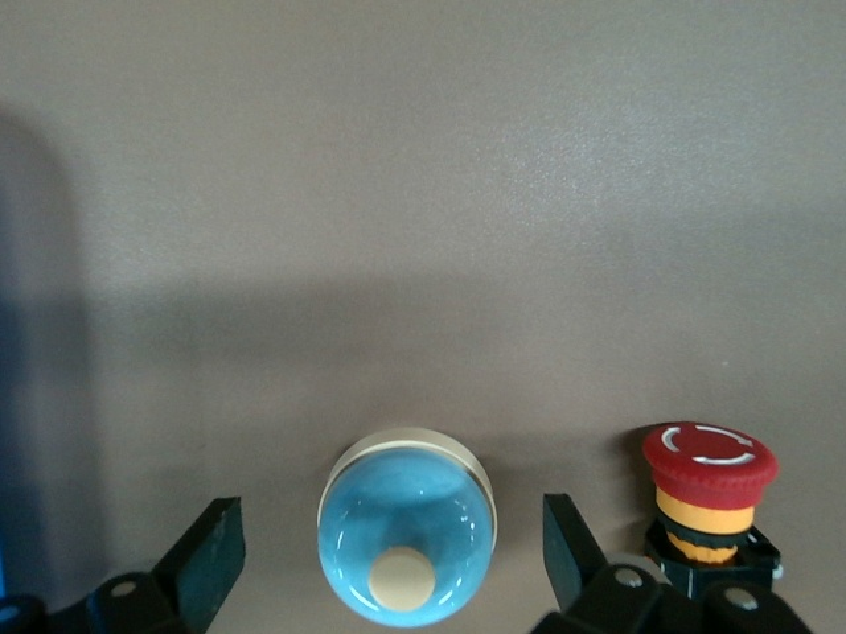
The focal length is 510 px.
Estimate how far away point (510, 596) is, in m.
0.195
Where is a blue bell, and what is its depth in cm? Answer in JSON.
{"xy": [407, 528], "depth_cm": 15.6}
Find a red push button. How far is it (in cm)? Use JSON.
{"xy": [710, 495], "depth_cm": 15.3}
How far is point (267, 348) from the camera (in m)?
0.183
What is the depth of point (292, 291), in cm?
18.0
